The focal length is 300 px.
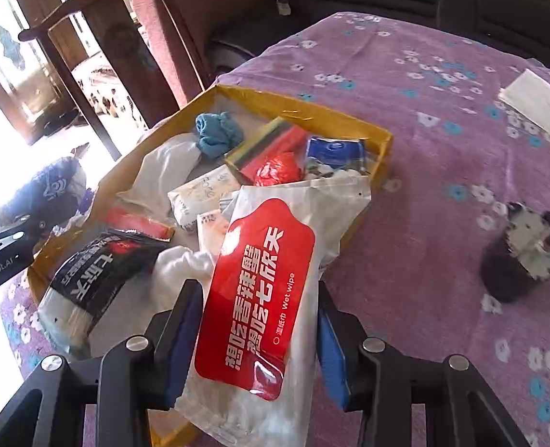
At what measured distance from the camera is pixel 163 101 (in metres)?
0.767

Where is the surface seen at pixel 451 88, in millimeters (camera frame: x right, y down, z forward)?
(264, -193, 346)

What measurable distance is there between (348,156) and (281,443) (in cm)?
22.9

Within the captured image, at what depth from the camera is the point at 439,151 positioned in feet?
0.910

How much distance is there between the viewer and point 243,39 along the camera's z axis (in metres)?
1.145

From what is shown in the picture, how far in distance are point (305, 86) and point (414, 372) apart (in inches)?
15.06

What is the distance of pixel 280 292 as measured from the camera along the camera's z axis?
0.104m

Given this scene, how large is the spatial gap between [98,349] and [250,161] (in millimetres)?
216

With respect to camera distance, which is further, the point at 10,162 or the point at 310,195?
the point at 10,162

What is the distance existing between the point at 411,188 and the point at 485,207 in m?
0.082

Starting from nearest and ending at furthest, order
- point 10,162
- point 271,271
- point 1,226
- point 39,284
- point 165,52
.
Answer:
1. point 271,271
2. point 1,226
3. point 39,284
4. point 165,52
5. point 10,162

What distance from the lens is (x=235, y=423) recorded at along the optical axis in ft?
0.324

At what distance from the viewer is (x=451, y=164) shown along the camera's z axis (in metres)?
0.268

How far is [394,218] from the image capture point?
246 millimetres

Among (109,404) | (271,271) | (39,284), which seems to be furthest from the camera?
(39,284)

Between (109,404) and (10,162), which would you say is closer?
(109,404)

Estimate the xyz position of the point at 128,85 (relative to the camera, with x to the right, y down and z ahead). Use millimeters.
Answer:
(-395, -376, 672)

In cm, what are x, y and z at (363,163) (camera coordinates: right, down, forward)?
(8.0, -5.3, 25.2)

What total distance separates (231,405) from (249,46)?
1.341 metres

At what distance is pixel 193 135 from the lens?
31.7 centimetres

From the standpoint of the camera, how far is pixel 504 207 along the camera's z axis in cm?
23.0

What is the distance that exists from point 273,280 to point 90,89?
8.205ft
